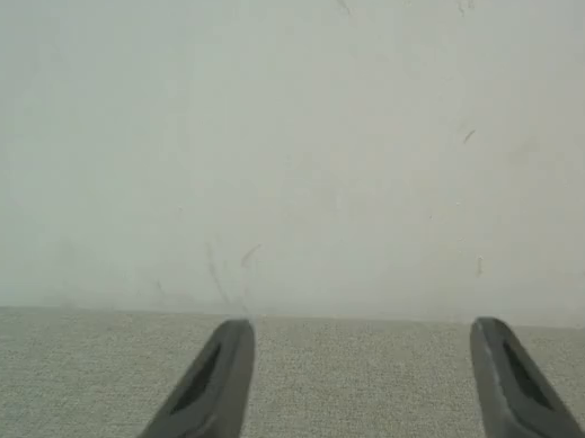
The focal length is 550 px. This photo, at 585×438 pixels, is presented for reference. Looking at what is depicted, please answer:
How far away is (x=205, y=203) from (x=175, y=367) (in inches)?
8.38

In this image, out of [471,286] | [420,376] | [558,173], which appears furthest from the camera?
[471,286]

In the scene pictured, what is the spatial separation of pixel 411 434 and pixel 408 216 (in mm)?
269

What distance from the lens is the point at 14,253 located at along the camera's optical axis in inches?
23.52

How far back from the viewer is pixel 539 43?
447 mm

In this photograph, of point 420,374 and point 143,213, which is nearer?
point 420,374

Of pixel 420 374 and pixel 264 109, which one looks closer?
pixel 420 374

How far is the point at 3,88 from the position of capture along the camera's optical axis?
530 millimetres

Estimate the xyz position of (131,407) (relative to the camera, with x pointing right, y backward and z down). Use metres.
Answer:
(-0.090, -0.325, 0.107)

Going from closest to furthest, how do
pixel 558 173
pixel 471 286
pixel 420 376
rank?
pixel 420 376, pixel 558 173, pixel 471 286

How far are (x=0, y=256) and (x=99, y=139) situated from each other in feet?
0.56

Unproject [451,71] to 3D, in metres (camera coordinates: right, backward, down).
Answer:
(0.134, -0.468, -0.125)

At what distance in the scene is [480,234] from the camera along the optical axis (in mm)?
521

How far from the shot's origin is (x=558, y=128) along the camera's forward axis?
47.1 cm

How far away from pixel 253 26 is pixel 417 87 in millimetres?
145

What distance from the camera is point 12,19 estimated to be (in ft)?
1.66

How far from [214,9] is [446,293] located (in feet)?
1.10

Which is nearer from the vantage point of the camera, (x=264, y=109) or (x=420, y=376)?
(x=420, y=376)

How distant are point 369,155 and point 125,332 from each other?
24.9 cm

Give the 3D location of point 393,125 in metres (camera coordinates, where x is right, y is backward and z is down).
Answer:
(0.089, -0.492, -0.082)

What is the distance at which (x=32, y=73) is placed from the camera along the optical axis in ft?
1.71

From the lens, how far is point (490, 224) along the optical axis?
20.26 inches

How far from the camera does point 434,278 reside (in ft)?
1.79
